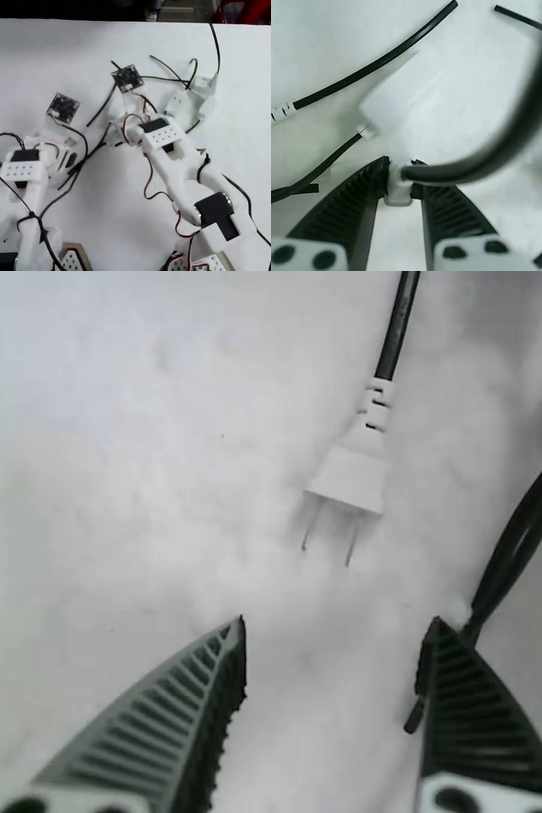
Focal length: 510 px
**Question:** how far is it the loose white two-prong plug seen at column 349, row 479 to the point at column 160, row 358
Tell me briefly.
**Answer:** Just about 6.3cm.

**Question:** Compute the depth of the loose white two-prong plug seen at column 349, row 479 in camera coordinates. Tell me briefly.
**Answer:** 13.2cm from the camera.

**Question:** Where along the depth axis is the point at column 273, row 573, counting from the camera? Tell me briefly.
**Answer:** 14.1cm, roughly.

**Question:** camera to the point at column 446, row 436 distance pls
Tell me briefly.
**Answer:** Approximately 13.1cm.

